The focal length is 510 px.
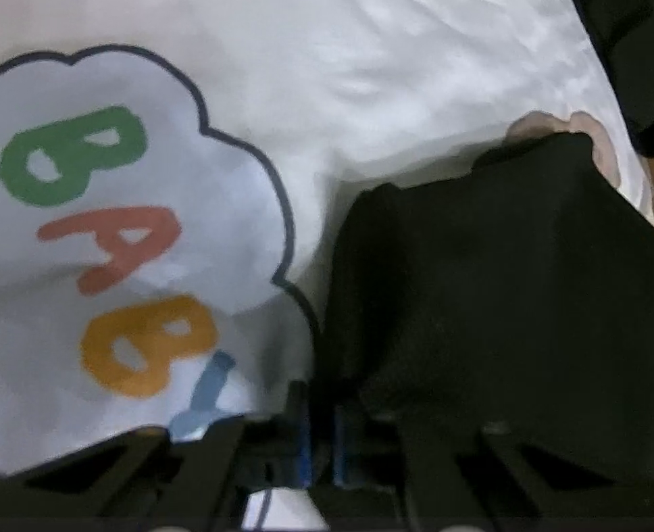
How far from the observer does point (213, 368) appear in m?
0.156

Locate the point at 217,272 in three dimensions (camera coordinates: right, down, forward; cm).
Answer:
(-3.6, 0.2, 16.2)

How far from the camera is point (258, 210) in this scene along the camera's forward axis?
0.571 ft

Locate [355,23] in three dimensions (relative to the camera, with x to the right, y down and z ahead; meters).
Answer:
(0.014, -0.118, 0.223)

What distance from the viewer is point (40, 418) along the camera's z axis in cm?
12.1

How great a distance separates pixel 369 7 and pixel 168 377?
201 millimetres

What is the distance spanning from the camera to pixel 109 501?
6.4cm

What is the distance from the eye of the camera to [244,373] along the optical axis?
163 millimetres

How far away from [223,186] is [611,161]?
12.93 inches

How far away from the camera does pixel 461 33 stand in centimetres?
27.5

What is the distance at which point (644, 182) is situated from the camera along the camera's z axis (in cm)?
39.2

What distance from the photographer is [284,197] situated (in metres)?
0.181

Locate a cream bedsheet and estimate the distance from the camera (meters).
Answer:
(252, 1), 0.191 meters

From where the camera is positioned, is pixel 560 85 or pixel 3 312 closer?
pixel 3 312

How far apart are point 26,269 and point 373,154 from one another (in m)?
0.145

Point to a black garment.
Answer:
(515, 285)

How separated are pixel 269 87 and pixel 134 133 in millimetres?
59

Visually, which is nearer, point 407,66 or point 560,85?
point 407,66

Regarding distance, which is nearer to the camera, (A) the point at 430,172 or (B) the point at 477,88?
(A) the point at 430,172
